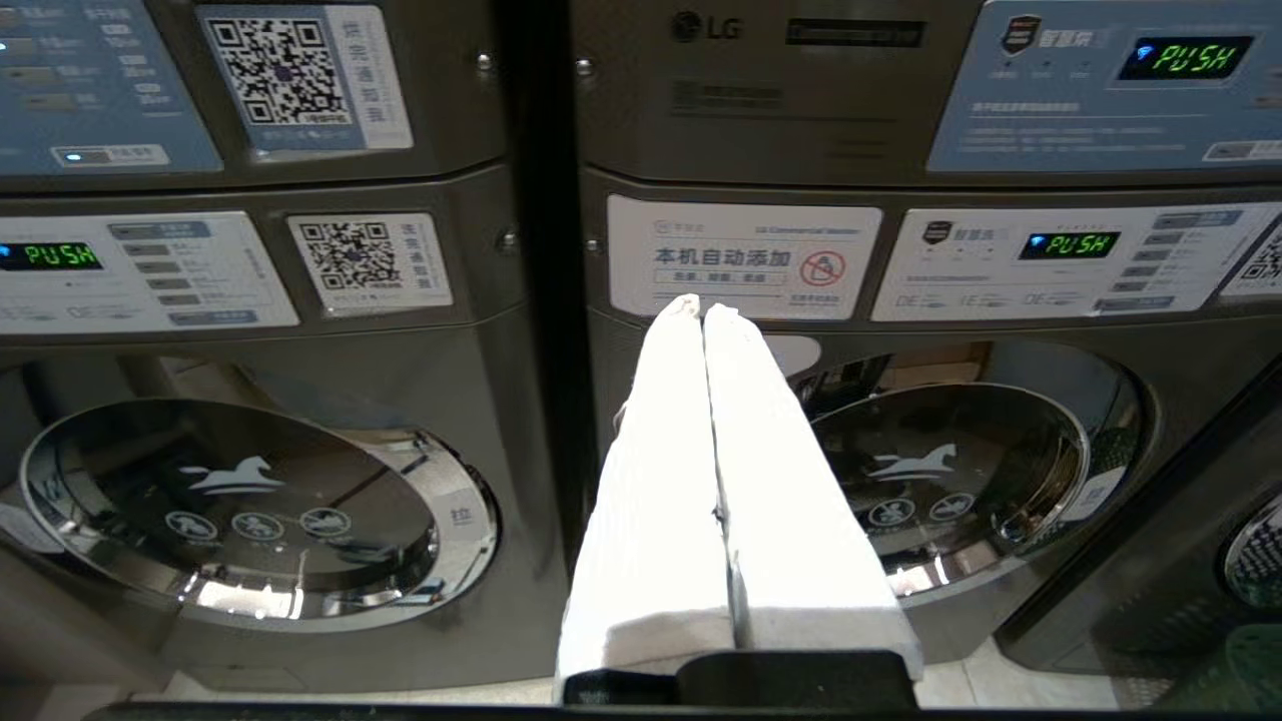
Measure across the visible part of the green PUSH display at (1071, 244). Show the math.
True size ≈ 6.8 cm
Edge pixels: (1023, 246), (1114, 244)
Apparent size = sqrt((1114 - 1023)^2 + (246 - 244)^2) = 91 px
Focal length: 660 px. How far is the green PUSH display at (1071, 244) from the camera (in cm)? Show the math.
Distance = focal length * true size / apparent size = 660 * 6.8 / 91 = 49.3 cm
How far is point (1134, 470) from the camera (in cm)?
73.7
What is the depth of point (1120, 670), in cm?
112.9
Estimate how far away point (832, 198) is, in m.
0.441
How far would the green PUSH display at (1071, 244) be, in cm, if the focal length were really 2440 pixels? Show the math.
Distance = focal length * true size / apparent size = 2440 * 6.8 / 91 = 182.3 cm
